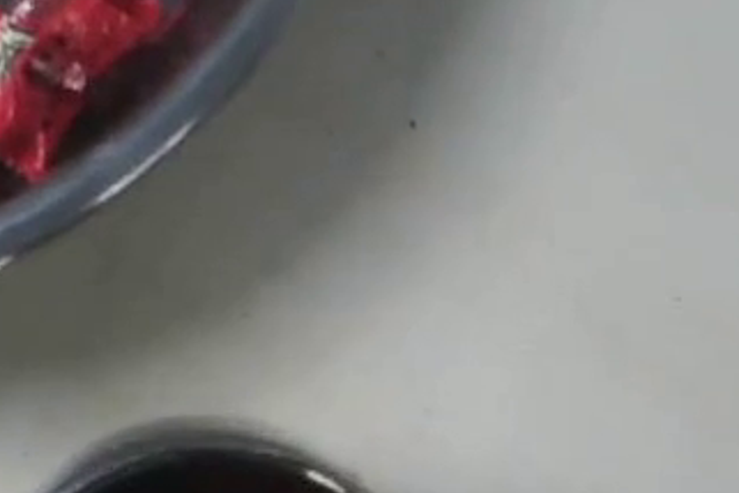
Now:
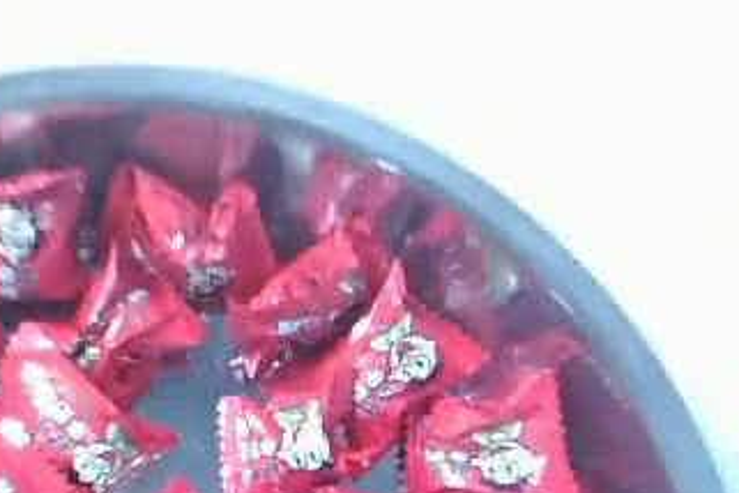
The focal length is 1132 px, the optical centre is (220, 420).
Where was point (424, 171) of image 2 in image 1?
out of view
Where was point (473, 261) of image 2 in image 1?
out of view
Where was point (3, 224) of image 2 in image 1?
out of view
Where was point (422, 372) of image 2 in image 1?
out of view
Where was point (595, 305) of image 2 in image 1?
out of view
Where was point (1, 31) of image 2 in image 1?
out of view
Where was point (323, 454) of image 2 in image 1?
out of view
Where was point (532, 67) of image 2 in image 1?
out of view
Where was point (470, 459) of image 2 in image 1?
out of view
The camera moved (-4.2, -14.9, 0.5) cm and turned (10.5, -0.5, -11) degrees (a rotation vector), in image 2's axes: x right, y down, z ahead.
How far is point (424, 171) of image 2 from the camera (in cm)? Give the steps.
Match in image 1: out of view, so can't triangulate
Depth ≈ 21.7 cm
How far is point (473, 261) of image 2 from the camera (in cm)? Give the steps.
Match in image 1: out of view, so can't triangulate
Depth ≈ 22.6 cm
